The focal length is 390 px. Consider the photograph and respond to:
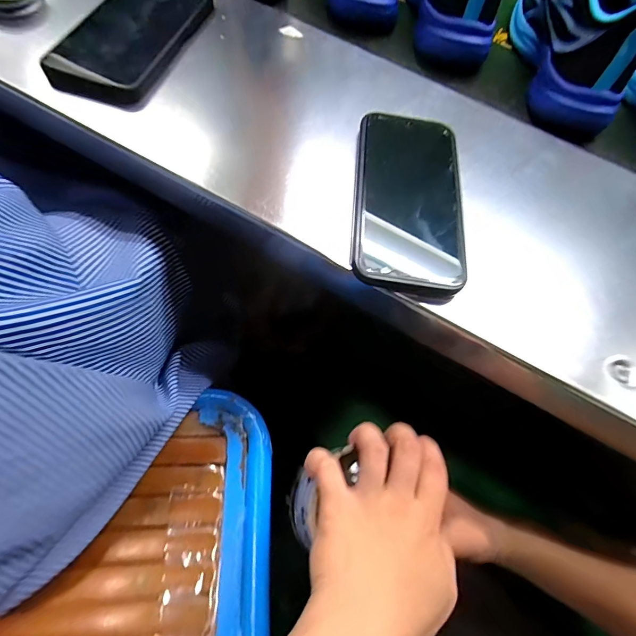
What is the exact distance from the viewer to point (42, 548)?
0.229 metres

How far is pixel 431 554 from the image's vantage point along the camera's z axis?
0.716 feet

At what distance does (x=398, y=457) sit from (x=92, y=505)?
207 mm

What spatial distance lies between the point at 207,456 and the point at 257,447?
0.042 meters

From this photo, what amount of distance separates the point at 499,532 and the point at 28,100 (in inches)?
19.46

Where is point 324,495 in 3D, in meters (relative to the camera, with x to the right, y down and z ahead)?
(0.004, 0.102, 0.225)

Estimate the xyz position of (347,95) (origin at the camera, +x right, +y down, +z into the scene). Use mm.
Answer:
(28, -211, 373)

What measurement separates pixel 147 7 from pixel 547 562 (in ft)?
1.876

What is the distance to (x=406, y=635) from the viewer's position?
0.616 feet

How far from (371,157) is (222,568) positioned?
0.333m

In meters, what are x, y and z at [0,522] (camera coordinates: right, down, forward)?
(-0.155, 0.100, 0.192)

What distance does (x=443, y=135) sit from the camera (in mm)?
322

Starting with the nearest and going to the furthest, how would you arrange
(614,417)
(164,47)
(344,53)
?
1. (614,417)
2. (164,47)
3. (344,53)

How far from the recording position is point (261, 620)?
0.293m

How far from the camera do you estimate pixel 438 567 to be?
0.711 feet

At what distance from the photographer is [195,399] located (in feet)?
1.149

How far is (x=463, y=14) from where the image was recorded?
1.225ft

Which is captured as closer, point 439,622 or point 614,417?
point 439,622

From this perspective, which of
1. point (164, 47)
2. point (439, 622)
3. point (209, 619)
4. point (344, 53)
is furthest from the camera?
point (344, 53)

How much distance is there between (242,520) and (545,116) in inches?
18.36

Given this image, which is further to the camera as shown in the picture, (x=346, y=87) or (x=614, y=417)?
(x=346, y=87)

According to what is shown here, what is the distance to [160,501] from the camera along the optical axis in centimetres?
31.4

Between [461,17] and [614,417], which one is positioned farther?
[461,17]
